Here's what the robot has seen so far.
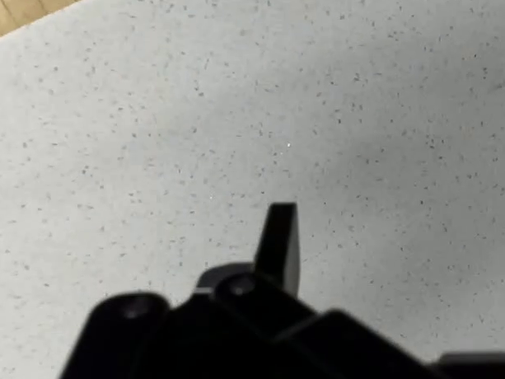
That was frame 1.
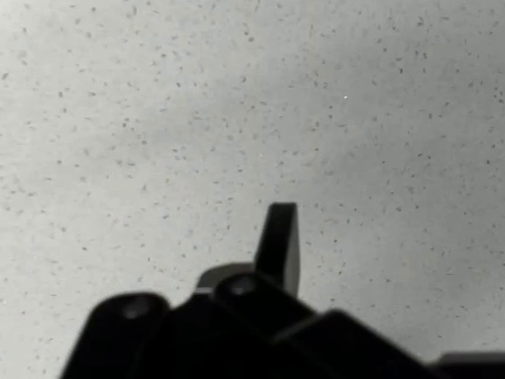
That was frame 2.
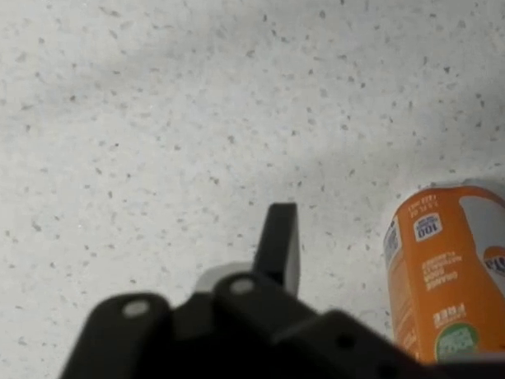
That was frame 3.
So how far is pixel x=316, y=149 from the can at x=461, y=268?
77 mm

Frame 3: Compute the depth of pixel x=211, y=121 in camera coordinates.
239 mm

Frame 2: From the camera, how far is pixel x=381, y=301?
400 mm

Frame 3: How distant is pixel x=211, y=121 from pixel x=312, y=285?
89 mm

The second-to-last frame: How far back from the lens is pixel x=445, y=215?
380 mm

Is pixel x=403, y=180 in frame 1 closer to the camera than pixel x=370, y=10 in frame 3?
no

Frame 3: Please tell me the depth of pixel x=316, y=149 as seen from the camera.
239 mm

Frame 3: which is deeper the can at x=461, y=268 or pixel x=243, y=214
pixel x=243, y=214

